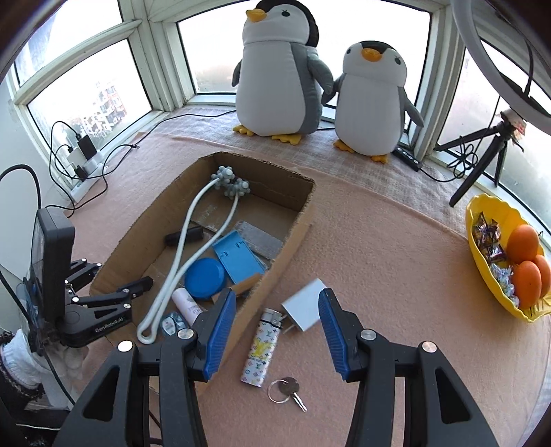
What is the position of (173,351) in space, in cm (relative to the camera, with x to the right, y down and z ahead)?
(-3.8, 4.1, 6.3)

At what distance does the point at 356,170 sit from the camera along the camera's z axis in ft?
1.055

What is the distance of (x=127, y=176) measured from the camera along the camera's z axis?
374 mm

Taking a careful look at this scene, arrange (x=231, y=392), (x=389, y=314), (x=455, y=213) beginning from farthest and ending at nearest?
1. (x=455, y=213)
2. (x=389, y=314)
3. (x=231, y=392)

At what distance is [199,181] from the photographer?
10.99 inches

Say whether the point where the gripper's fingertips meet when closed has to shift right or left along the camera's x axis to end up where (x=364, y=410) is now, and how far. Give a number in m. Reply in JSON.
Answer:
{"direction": "right", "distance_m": 0.023}

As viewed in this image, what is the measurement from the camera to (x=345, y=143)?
0.339 meters

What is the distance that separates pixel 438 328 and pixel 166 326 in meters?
0.305

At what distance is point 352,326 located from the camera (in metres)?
0.081

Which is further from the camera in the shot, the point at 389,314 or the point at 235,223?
the point at 235,223

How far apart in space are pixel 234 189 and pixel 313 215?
0.106 metres

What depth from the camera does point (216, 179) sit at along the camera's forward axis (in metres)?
0.252

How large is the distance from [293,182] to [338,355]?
19.7 centimetres

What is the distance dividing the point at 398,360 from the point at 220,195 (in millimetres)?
290

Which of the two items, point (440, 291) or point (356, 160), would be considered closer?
point (440, 291)

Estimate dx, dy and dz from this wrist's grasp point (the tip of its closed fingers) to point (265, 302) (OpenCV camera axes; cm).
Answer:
(-1.3, 3.0, 9.1)

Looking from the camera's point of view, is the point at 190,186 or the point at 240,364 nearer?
the point at 240,364

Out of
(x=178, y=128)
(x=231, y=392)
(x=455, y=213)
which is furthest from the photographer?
(x=178, y=128)

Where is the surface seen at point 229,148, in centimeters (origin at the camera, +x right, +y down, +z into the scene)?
(-9.1, -17.5, 37.6)

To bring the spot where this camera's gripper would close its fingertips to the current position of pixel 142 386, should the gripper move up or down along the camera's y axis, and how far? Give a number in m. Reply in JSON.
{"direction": "down", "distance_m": 0.020}

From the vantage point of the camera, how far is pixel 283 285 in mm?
229

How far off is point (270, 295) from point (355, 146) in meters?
0.287

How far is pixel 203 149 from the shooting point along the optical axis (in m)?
0.383

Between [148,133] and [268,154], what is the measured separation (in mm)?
400

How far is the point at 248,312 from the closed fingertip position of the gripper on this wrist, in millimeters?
59

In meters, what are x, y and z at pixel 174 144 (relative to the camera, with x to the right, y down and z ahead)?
(-0.236, -0.219, 0.414)

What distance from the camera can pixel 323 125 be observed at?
0.402 metres
